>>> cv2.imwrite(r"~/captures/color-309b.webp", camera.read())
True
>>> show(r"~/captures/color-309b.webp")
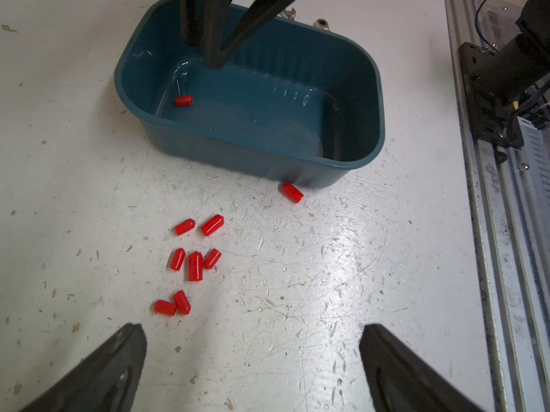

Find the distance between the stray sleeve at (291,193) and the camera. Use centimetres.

About 24 centimeters

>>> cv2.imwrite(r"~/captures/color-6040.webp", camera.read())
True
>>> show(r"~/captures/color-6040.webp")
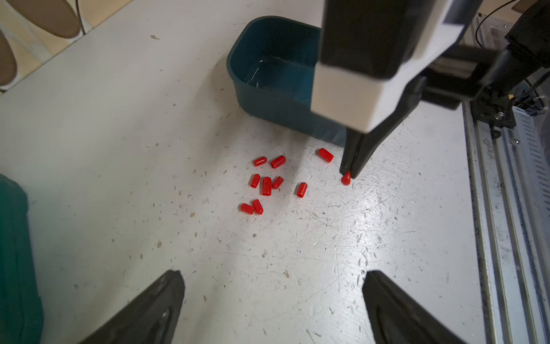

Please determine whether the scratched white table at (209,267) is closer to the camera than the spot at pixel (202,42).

Yes

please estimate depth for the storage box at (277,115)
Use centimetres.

About 28 centimeters

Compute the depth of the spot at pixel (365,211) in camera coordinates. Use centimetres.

About 26 centimeters

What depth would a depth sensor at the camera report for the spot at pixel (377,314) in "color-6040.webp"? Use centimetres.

About 8 centimeters

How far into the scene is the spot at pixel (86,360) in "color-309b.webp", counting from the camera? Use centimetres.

About 7 centimeters

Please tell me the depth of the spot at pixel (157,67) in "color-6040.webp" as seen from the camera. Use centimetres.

About 33 centimeters

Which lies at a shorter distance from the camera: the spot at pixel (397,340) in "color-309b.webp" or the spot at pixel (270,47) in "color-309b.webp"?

The spot at pixel (397,340) in "color-309b.webp"

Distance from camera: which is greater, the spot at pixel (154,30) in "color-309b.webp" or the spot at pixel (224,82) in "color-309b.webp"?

The spot at pixel (224,82) in "color-309b.webp"

